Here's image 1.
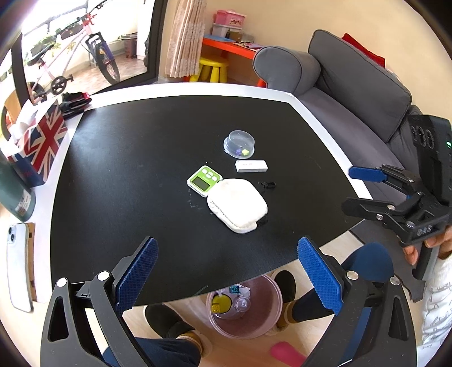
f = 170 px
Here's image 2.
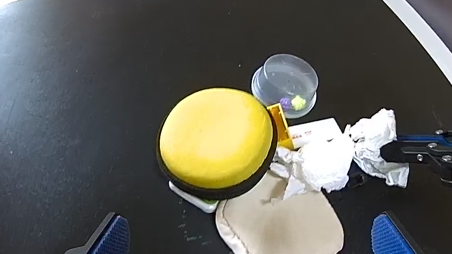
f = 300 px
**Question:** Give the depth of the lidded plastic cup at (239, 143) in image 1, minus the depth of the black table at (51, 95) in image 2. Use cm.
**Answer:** 8.6 centimeters

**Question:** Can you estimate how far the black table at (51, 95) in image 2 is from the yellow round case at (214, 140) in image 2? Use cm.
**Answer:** 15.9 centimeters

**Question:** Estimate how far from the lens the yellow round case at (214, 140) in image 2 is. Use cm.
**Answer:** 18.0 centimeters

